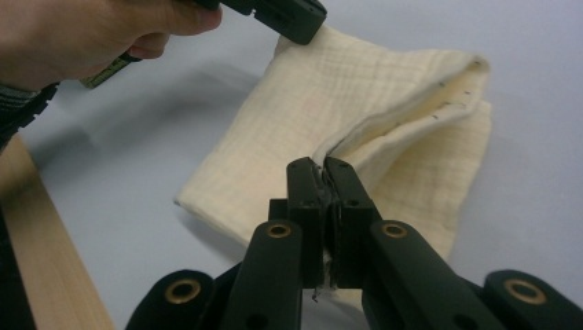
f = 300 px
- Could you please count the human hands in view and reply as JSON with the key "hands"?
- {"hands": 1}
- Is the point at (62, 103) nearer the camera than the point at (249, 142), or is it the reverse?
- The point at (249, 142)
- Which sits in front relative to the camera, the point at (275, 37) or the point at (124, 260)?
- The point at (124, 260)
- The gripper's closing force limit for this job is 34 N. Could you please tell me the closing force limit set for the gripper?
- 34 N
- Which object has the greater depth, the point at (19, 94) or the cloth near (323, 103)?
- The point at (19, 94)
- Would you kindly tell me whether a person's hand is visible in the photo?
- Yes, at the upper left.
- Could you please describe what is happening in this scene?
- A cream-coloured, loosely woven fabric lies folded on a pale surface, and a black gripper at the bottom of the view is pinching part of it. At the upper left, a person's hand is beside another dark device that touches the fabric's top corner.
